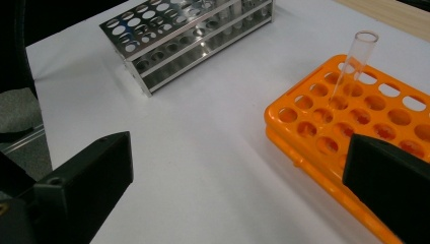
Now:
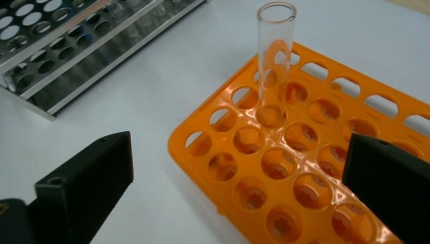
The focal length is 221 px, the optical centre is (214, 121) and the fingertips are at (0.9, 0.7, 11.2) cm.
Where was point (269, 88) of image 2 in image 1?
[339, 85]
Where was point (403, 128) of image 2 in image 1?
[428, 118]
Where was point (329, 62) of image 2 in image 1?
[377, 73]
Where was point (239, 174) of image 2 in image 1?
[318, 134]
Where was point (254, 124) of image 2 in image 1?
[326, 106]
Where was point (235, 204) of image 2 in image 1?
[317, 150]
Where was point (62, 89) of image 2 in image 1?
[160, 75]
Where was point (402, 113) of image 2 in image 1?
[429, 108]
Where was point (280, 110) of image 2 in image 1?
[344, 99]
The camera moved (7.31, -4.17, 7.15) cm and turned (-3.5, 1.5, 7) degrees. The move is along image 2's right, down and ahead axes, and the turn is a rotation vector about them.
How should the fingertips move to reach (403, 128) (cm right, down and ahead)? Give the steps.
Match in image 1: (428, 118)
Lens distortion: small
With the camera's turn undone = (428, 118) rotated by (3.5, -1.5, -7) degrees = (416, 79)
Disparity in y = 79 - 128 = -49 px
Pixels from centre = 79 - 121 = -42 px
Depth = (focal length · move down - pixels from centre · move ahead) / disparity = (221 · (-4.17) - (-42) · 7.15) / (-49) = (-921.57 - (-300.3)) / (-49) = -621.27 / (-49) = 12.7 cm
Right of the camera = (x - centre x) · depth / focal length = (403 - 214) · 12.7 / 221 = 10.9 cm
Down from the camera = (y - centre y) · depth / focal length = (128 - 121) · 12.7 / 221 = 0.4 cm
From the fingertips = (right, down, depth) - fingertips = (10.9, 0.4, 12.7) - (0.9, 0.7, 11.2) = (10.0, -0.3, 1.5) cm
Between the fingers? no
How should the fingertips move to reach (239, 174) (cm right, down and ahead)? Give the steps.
Match in image 1: (318, 134)
Lens distortion: small
With the camera's turn undone = (318, 134) rotated by (3.5, -1.5, -7) degrees = (311, 108)
Disparity in x = 311 - 239 = 72 px
Pixels from centre = 311 - 214 = 97 px
Depth = (focal length · move right - pixels from centre · move ahead) / disparity = (221 · 7.31 - 97 · 7.15) / 72 = (1615.51 - 693.55) / 72 = 921.96 / 72 = 12.8 cm
Right of the camera = (x - centre x) · depth / focal length = (239 - 214) · 12.8 / 221 = 1.4 cm
Down from the camera = (y - centre y) · depth / focal length = (174 - 121) · 12.8 / 221 = 3.1 cm
From the fingertips = (right, down, depth) - fingertips = (1.4, 3.1, 12.8) - (0.9, 0.7, 11.2) = (0.5, 2.4, 1.6) cm
Between the fingers? no
